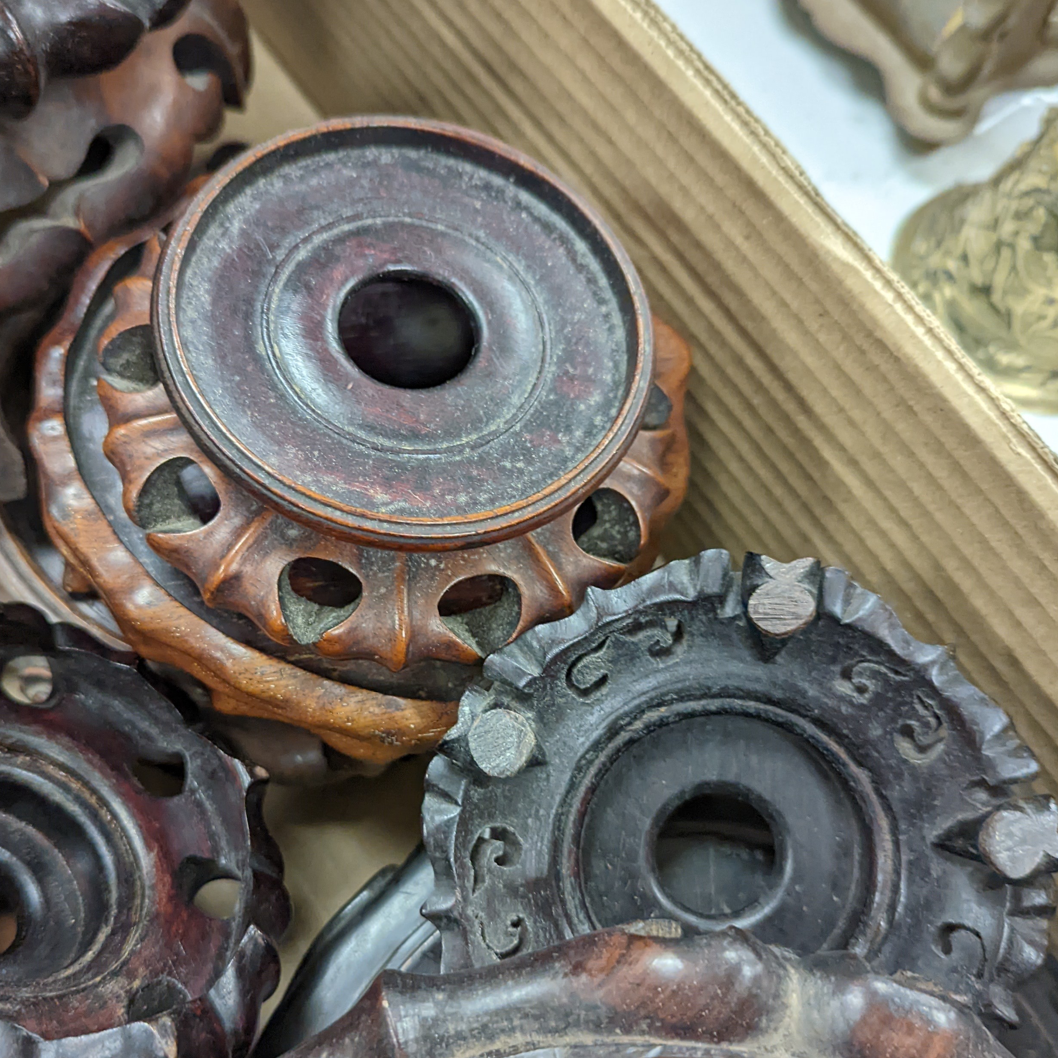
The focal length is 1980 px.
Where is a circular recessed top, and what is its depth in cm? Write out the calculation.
Position in the image: (404, 333)
Opposite edges: (162, 263), (641, 402)
Apparent span = √((641 - 162)² + (402 - 263)²) = 499 px
True span ≈ 9.9 cm
Distance = focal length × true span / apparent span = 1980 × 9.9 / 499 = 39.3 cm
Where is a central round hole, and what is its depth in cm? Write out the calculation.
Position in the image: (407, 331)
Opposite edges: (339, 313), (477, 348)
Apparent span = √((477 - 339)² + (348 - 313)²) = 142 px
True span ≈ 3.0 cm
Distance = focal length × true span / apparent span = 1980 × 3.0 / 142 = 41.8 cm
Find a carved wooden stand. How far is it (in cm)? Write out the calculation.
Position in the image: (360, 425)
Opposite edges: (61, 551), (643, 300)
Apparent span = √((643 - 61)² + (551 - 300)²) = 634 px
True span ≈ 12.6 cm
Distance = focal length × true span / apparent span = 1980 × 12.6 / 634 = 39.4 cm
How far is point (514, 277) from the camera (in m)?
0.406
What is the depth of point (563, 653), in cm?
37.0
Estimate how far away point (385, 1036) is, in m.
0.249
